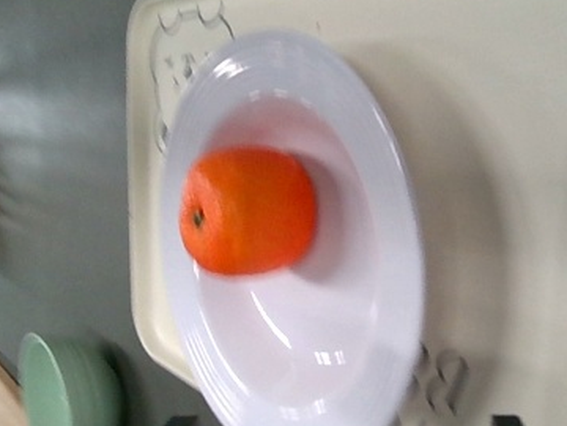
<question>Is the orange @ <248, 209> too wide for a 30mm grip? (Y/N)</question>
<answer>Y</answer>
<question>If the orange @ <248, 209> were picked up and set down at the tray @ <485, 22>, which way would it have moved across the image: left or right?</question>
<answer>right</answer>
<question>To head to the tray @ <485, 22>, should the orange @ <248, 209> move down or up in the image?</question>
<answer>up</answer>
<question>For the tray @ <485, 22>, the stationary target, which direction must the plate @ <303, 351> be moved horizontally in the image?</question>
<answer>right</answer>
